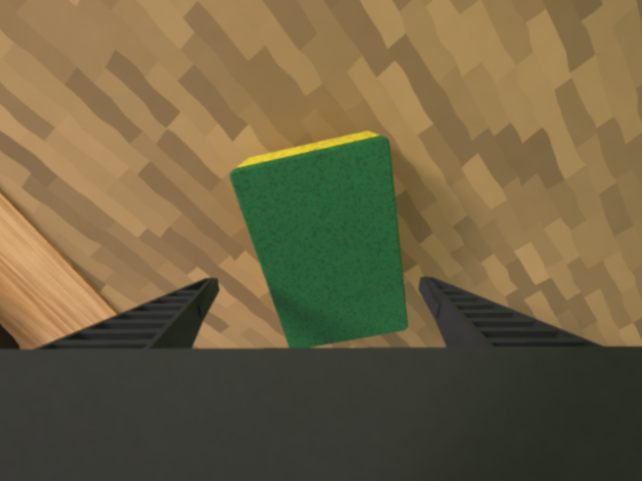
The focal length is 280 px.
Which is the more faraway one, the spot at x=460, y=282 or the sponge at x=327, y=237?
the spot at x=460, y=282
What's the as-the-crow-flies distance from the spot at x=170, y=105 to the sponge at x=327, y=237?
about 9.2 centimetres
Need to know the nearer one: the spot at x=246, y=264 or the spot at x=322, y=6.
the spot at x=322, y=6
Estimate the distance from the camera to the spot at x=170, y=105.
about 12.4 centimetres
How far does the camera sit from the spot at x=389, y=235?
about 11.8 centimetres
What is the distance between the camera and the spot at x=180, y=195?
about 14.1 centimetres
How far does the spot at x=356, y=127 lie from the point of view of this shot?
about 13.0 centimetres
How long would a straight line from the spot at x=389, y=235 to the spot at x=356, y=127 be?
about 5.4 centimetres
